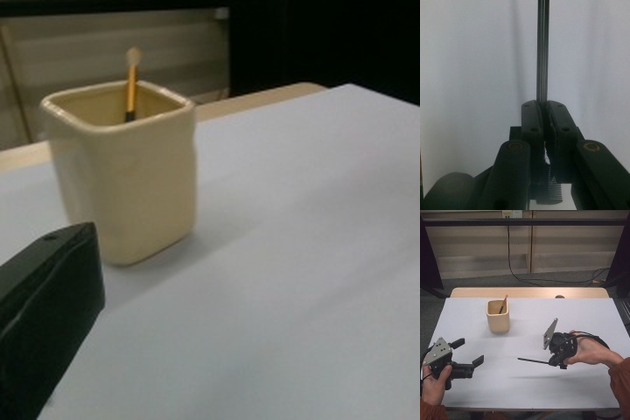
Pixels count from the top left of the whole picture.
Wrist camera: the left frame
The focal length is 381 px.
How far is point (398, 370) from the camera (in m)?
0.225
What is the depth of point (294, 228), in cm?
33.7
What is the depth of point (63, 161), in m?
0.252
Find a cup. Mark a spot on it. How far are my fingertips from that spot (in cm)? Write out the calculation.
Where the fingertips would meet: at (278, 234), depth ≈ 11.4 cm
Cup: at (123, 175), depth ≈ 23.5 cm
Ahead = object depth - fingertip depth = 23.5 - 11.4 = 12.1 cm
Right of the fingertips ≈ -8.5 cm
Down from the fingertips ≈ -2.8 cm
Total distance = √(ahead² + right² + down²) = √(12.1² + (-8.5)² + (-2.8)²) = 15.0 cm
